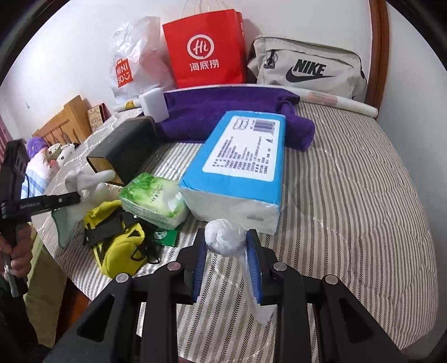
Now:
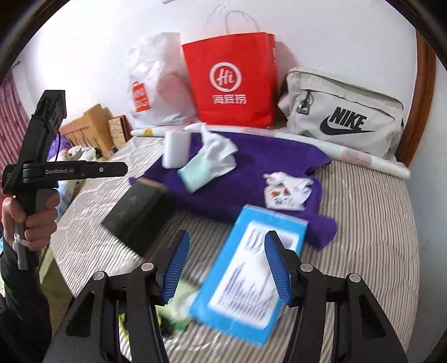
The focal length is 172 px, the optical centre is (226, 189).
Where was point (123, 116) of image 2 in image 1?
[102, 104]
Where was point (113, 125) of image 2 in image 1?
[93, 114]
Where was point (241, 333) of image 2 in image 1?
[246, 192]
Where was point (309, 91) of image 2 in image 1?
[273, 51]
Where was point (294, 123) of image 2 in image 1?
[262, 77]
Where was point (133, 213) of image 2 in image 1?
[121, 137]
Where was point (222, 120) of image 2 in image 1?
[198, 84]
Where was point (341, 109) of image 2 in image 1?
[302, 60]
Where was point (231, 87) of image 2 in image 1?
[205, 55]
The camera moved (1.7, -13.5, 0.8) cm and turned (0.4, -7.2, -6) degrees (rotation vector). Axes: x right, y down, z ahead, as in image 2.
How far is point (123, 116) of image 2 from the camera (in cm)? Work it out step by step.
Match in image 1: (102, 104)
Lens distortion: too large to triangulate
Depth ≈ 75.9 cm
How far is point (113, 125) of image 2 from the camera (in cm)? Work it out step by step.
Match in image 1: (93, 114)
Lens distortion: too large to triangulate
Depth ≈ 78.1 cm
